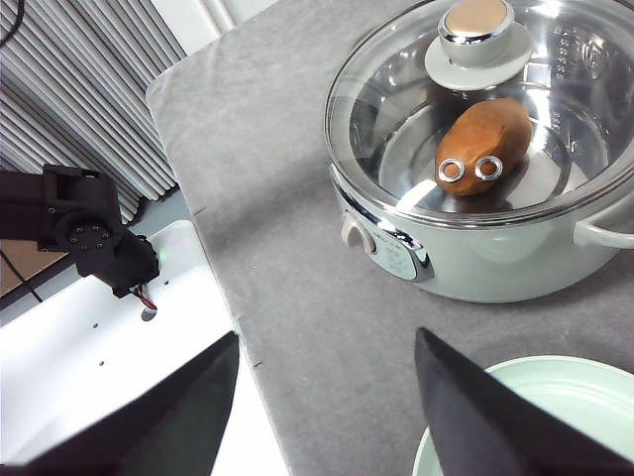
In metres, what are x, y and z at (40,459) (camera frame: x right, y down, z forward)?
(-0.044, 0.034, 0.068)

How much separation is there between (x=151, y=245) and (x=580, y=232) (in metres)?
0.45

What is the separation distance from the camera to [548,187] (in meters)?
0.38

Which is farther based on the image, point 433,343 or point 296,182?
point 296,182

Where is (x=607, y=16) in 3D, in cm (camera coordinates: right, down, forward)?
(20.6, -16.1, 32.7)

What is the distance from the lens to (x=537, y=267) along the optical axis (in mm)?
310

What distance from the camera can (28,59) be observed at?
1.27 m

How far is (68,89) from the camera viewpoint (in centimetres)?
137.7

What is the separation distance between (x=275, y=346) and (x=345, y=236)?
14.3 cm

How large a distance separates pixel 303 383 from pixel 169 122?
459mm

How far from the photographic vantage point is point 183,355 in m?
0.46

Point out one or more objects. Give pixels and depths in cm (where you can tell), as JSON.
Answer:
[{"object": "potato", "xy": [483, 145], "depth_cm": 34.7}, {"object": "glass lid", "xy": [485, 109]}]

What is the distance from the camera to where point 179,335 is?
0.47 meters

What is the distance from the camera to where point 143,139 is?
63.11 inches

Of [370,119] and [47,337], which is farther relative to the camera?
[47,337]

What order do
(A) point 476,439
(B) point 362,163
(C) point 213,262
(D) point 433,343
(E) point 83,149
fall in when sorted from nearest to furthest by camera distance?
(A) point 476,439, (D) point 433,343, (B) point 362,163, (C) point 213,262, (E) point 83,149

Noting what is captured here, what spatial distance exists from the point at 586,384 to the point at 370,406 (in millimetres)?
162

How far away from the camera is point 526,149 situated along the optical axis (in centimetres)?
37.8
